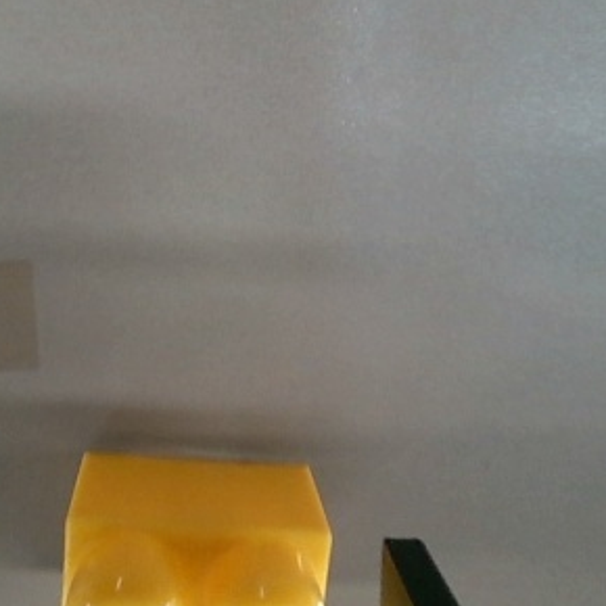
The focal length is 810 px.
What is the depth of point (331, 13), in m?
0.204
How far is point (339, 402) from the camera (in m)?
0.223
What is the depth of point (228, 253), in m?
0.214
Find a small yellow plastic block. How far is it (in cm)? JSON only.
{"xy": [187, 550], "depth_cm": 19.1}
